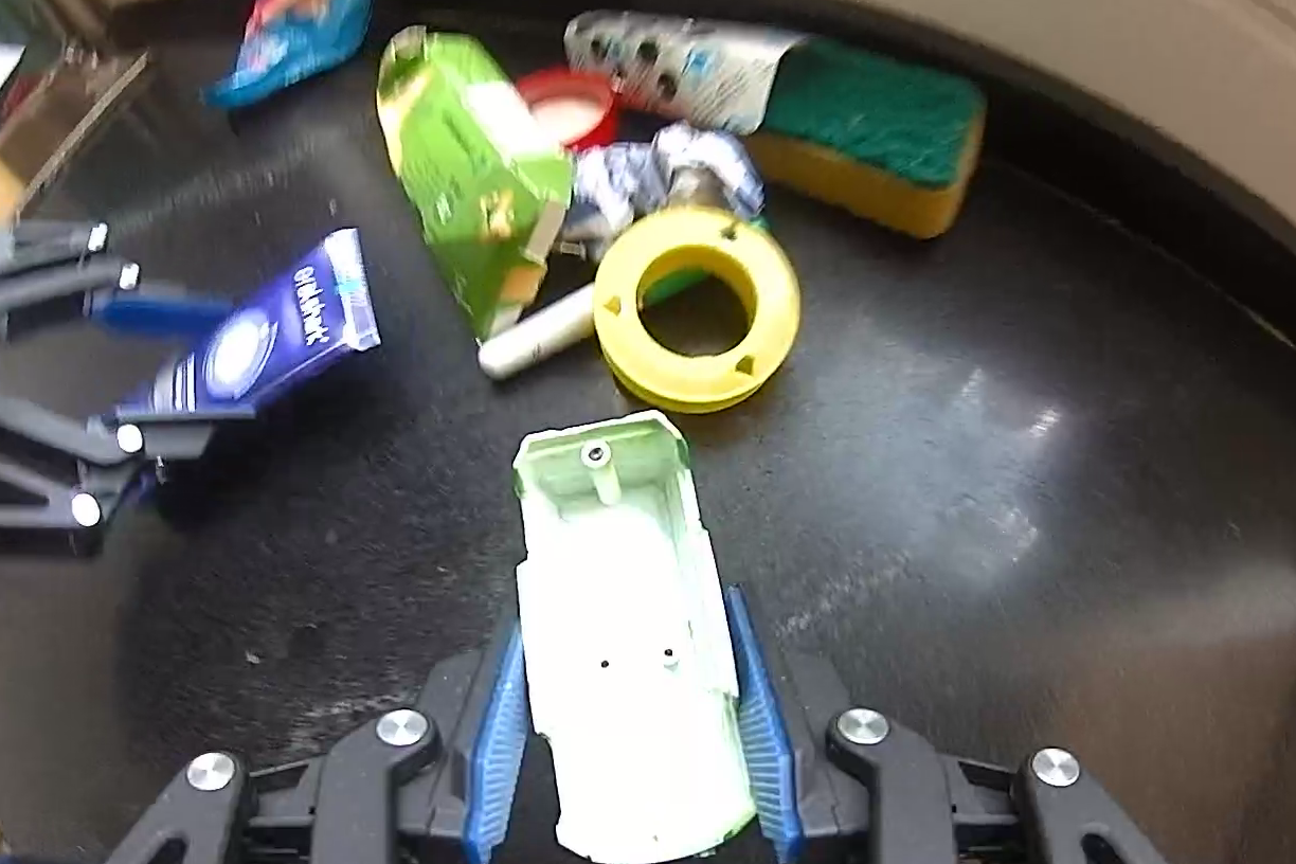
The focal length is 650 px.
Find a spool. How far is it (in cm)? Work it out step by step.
Location: (680, 238)
Endpoints: (594, 309), (798, 309)
Apparent size = 798 − 594 = 204 px
Real size ≈ 5.4 cm
Depth = focal length × real size / apparent size = 650 × 5.4 / 204 = 17.2 cm
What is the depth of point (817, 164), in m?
0.19
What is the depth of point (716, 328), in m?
0.19
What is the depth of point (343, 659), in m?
0.17
